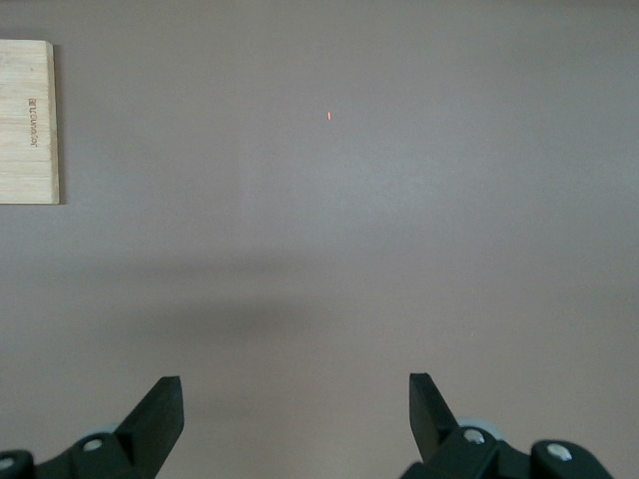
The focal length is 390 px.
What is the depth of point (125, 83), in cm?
58.6
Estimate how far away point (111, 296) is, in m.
0.608
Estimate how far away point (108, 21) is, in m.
0.580
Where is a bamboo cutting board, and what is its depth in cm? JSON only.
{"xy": [27, 90], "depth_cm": 57.0}
